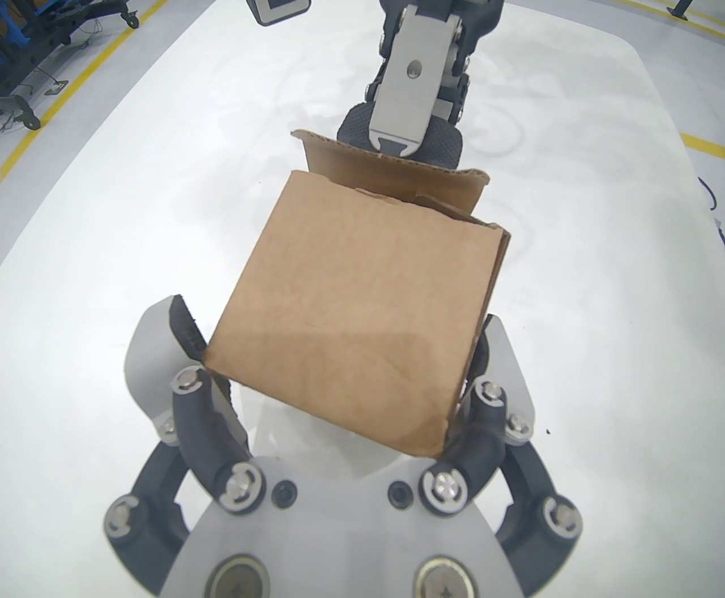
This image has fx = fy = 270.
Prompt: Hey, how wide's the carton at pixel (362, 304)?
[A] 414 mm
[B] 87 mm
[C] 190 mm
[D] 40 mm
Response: [B]

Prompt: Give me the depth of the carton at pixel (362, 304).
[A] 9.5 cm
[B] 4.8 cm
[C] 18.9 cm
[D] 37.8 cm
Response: [A]

